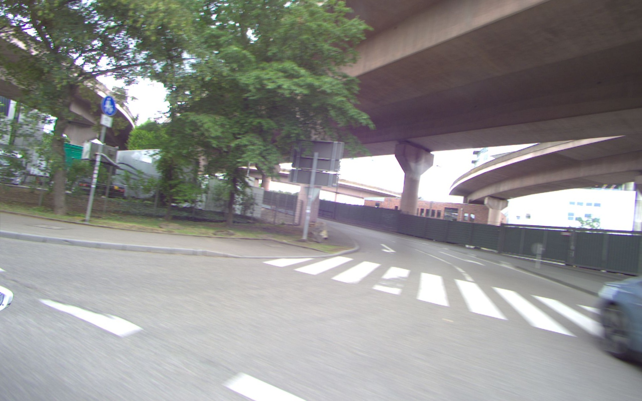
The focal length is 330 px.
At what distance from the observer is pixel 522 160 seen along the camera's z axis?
44375mm

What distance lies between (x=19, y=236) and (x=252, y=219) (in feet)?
57.7

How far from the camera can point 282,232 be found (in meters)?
18.9

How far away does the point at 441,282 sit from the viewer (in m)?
9.10

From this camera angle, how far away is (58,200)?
41.5 ft

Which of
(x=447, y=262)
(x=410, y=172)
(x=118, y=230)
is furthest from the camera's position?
(x=410, y=172)

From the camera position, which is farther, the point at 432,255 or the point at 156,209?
the point at 156,209

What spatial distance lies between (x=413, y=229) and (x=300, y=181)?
23.1m

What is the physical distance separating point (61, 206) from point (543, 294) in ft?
55.1

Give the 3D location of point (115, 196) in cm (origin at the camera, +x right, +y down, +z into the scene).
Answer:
(-1275, -74, 2034)

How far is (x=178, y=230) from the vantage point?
11.8 m

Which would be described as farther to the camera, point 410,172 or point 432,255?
point 410,172

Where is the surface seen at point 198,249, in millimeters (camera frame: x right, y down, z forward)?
(-3148, 971, 8369)

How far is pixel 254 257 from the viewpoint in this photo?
896 cm

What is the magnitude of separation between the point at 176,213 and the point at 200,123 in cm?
889

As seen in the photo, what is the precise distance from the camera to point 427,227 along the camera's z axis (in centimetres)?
3382

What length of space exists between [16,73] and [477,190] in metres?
71.3

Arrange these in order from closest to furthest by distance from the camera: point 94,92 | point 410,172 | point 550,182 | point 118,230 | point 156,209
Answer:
point 118,230
point 94,92
point 156,209
point 410,172
point 550,182

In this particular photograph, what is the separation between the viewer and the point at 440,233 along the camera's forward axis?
3255 cm

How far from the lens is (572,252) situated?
871 inches

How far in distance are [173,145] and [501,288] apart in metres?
11.9

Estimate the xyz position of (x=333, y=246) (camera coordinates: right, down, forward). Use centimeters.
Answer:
(48, 157, 1465)

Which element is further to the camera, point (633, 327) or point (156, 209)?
point (156, 209)
